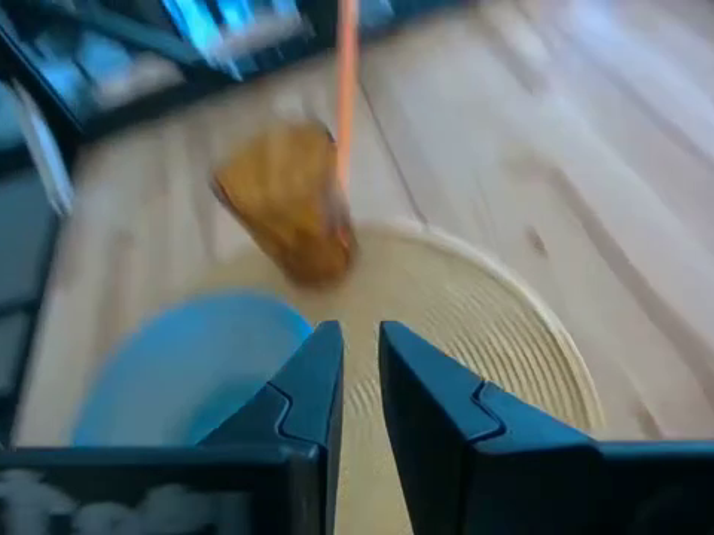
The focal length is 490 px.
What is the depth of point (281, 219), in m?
0.311
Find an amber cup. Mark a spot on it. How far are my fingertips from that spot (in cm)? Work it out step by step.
Where the fingertips would meet: pixel (370, 346), depth ≈ 10.9 cm
Amber cup: pixel (298, 213), depth ≈ 30.9 cm
Ahead = object depth - fingertip depth = 30.9 - 10.9 = 20.0 cm
Right of the fingertips ≈ -2.7 cm
Down from the fingertips ≈ -5.1 cm
Straight-line distance = √(ahead² + right² + down²) = √(20.0² + (-2.7)² + (-5.1)²) = 20.8 cm
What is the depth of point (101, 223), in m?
0.537
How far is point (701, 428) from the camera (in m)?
0.260
